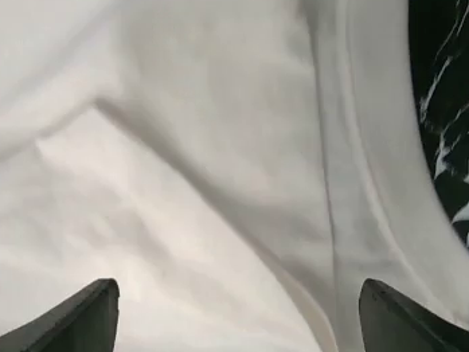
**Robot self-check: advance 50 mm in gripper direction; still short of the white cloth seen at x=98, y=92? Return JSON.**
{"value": true}

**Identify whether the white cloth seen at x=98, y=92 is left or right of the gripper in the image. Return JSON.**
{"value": "left"}

